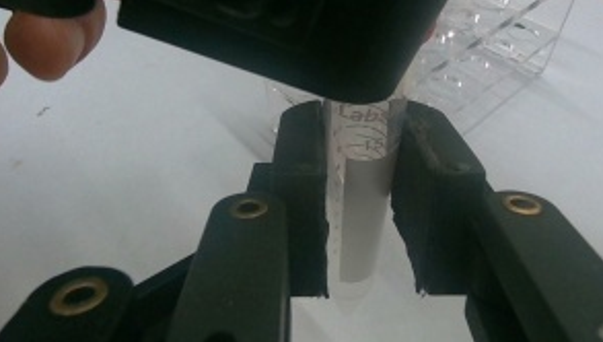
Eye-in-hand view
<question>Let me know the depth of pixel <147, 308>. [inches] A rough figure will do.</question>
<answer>About 3 in.</answer>
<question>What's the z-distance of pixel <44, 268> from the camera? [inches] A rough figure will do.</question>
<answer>About 8 in.</answer>
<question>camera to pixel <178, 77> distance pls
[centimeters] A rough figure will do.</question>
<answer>About 29 cm.</answer>
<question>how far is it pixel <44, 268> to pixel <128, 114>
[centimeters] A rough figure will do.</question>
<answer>About 10 cm.</answer>
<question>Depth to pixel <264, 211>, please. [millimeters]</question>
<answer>About 74 mm.</answer>
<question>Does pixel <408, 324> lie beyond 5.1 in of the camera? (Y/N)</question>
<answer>Y.</answer>
